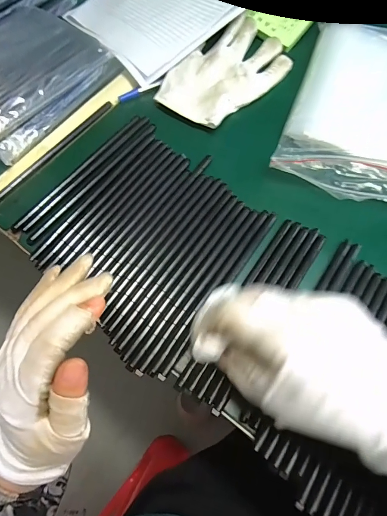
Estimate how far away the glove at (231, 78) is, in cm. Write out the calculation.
Endpoints: (178, 114), (276, 38)
True size ≈ 13.9 cm
Size in the image = √((276 − 178)² + (114 − 38)²) = 124 px
Focal length ≈ 340 px
Depth = focal length × true size / size in the image = 340 × 13.9 / 124 = 38.1 cm
